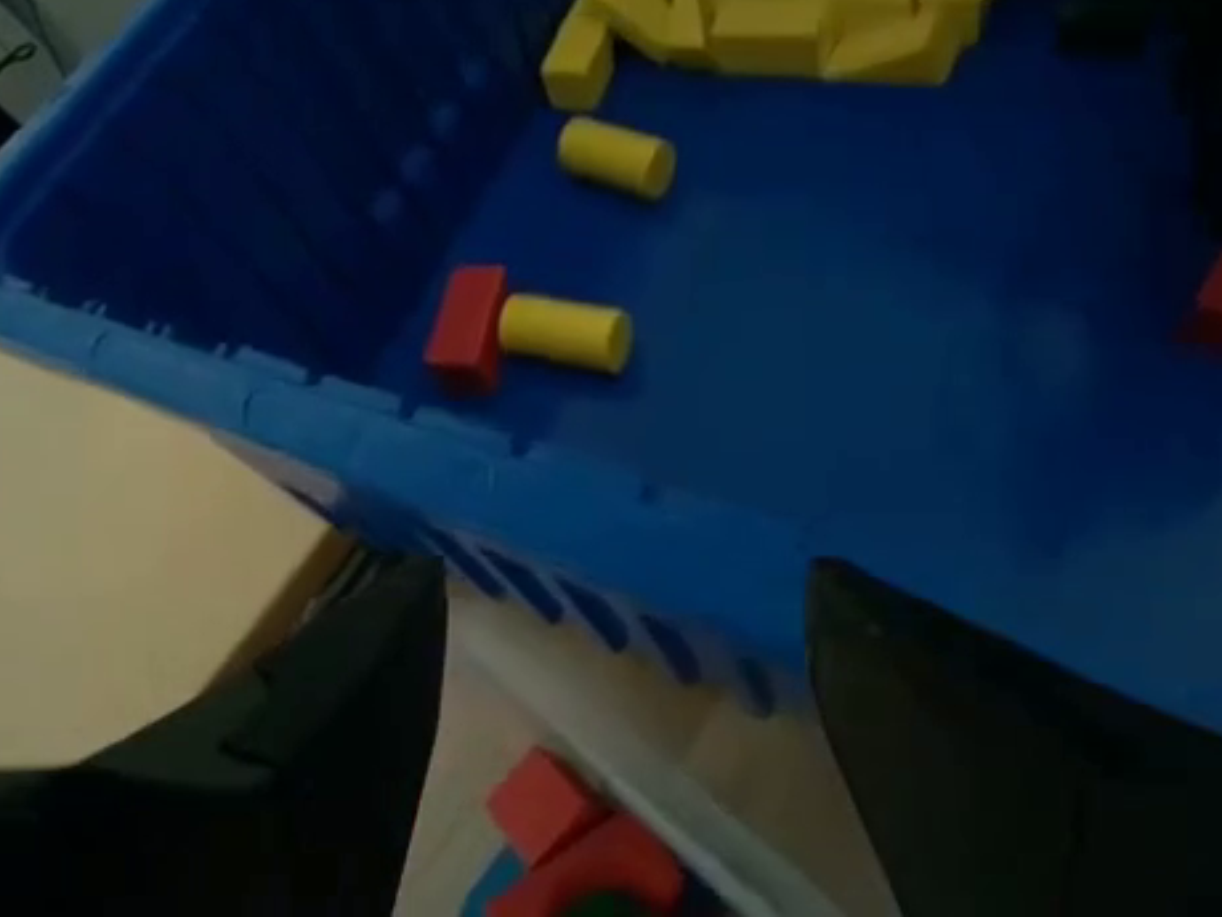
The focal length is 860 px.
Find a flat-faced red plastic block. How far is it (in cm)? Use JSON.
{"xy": [463, 354], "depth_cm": 43.0}
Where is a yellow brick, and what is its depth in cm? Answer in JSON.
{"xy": [577, 67], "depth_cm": 49.2}
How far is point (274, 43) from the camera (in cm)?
36.4
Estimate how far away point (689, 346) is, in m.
0.42
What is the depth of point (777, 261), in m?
0.42
